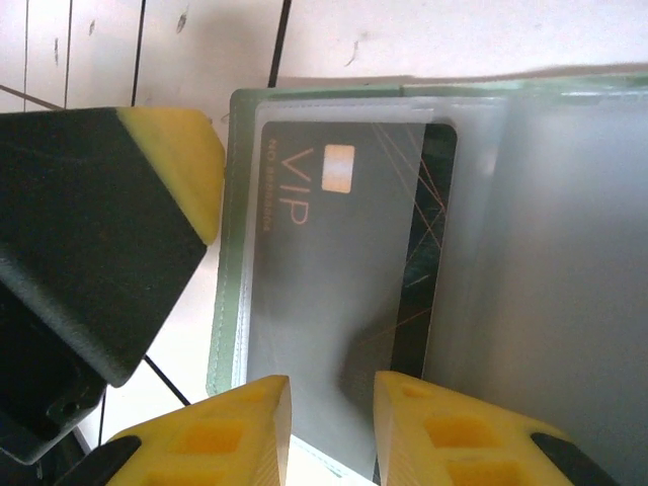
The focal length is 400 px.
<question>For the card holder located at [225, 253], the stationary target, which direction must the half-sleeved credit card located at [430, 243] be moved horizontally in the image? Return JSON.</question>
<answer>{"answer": "left"}</answer>
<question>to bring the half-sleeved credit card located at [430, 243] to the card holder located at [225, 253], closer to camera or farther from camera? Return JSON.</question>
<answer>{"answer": "farther"}</answer>
